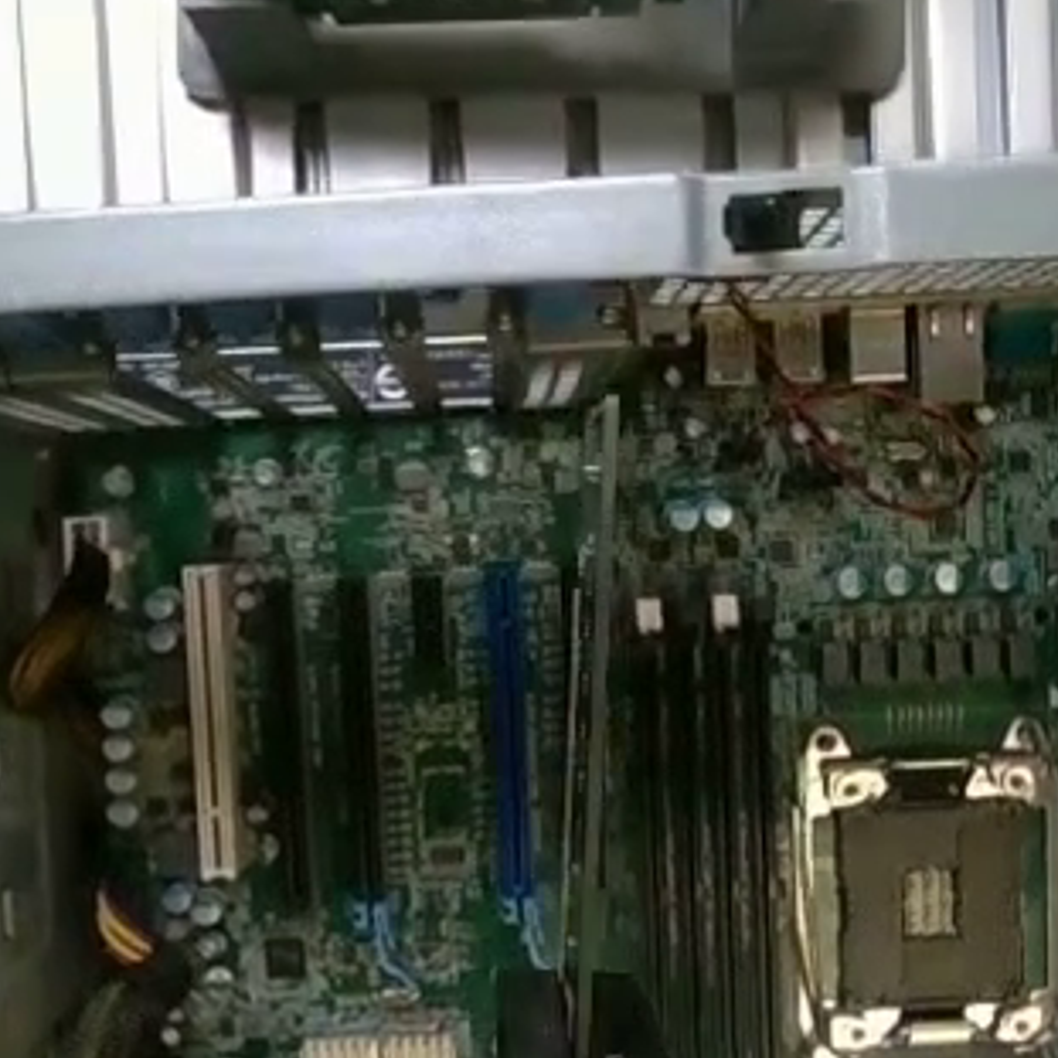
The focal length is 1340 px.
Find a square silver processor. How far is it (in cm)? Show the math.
Position in the image: (920, 845)
Opposite edges: (932, 756), (932, 1049)
Size in pixels = 1049 − 756 = 293 px
Actual size ≈ 8.3 cm
Distance = focal length × actual size ÷ size in pixels = 1340 × 8.3 ÷ 293 = 38.0 cm
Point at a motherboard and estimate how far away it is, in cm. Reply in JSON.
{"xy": [784, 685], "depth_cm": 37.4}
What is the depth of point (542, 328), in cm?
26.1
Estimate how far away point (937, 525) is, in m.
0.371
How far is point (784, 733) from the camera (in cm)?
37.5
